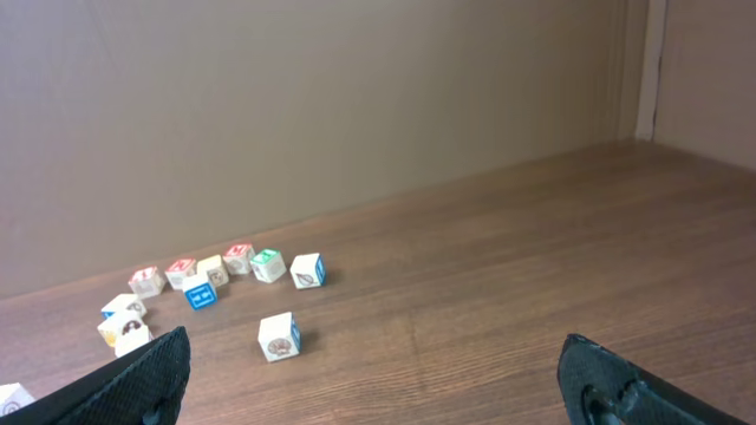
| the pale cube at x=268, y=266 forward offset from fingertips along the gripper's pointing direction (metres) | 0.340 |
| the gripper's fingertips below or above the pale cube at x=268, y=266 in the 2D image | below |
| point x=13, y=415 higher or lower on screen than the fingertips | lower |
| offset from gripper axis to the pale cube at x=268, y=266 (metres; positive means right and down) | (-0.136, 0.194) |
